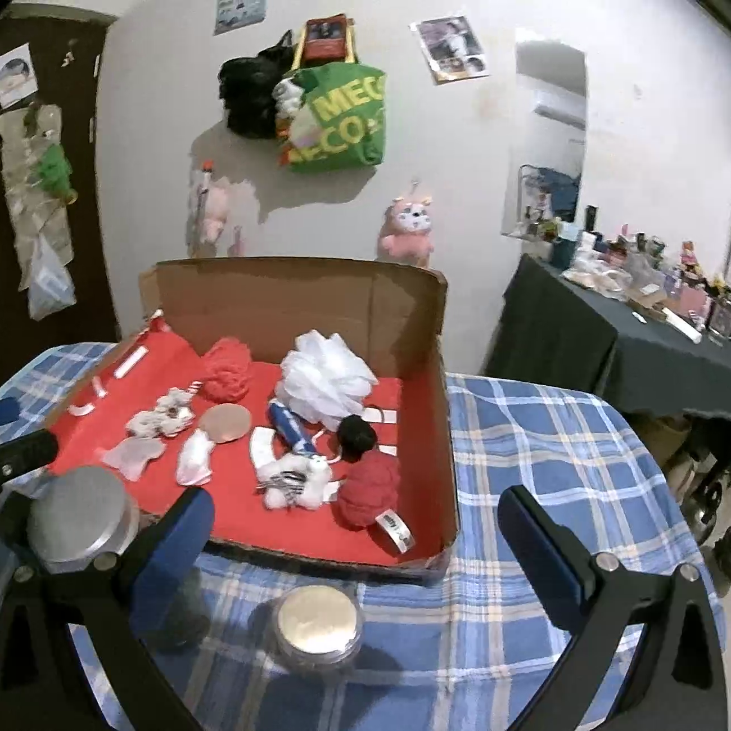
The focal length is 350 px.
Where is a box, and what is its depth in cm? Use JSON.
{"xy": [386, 310], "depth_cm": 36.9}
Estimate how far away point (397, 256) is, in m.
1.087
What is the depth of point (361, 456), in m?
0.295
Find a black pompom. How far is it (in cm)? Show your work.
Position in the image: (358, 437)
Endpoints: (341, 446), (369, 425)
Size in pixels = sqrt((369 - 341)^2 + (446 - 425)^2) = 35 px
True size ≈ 3.1 cm
Distance = focal length * true size / size in pixels = 350 * 3.1 / 35 = 31.0 cm
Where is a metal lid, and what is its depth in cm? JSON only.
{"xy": [80, 509], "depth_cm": 10.5}
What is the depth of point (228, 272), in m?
0.366
